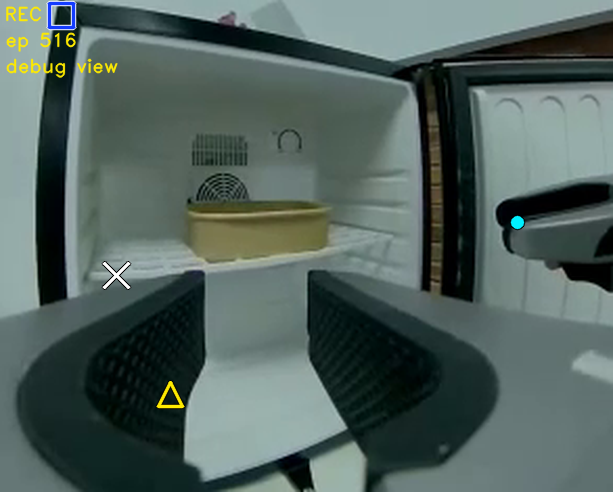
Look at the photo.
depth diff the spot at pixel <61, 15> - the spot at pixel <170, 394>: 4.2 cm
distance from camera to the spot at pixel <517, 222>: 21.3 cm
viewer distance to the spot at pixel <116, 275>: 24.5 cm
